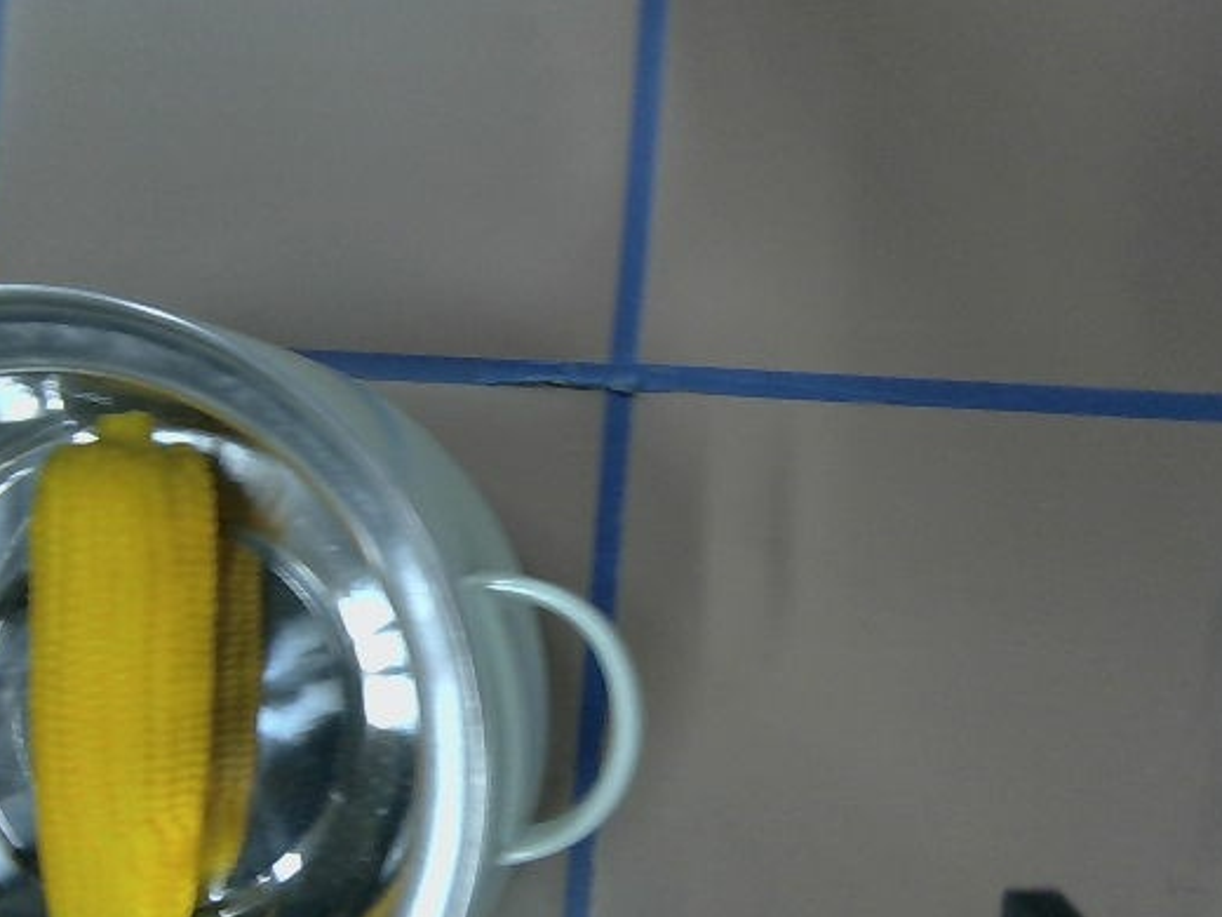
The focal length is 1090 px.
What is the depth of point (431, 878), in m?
0.26
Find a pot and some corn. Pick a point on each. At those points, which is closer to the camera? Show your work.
Pot: at (344, 798), depth ≈ 33.5 cm
Corn: at (139, 591), depth ≈ 30.3 cm
Depths: 30.3 < 33.5
Answer: corn
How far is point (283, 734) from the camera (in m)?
0.35
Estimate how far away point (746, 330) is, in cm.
38.6
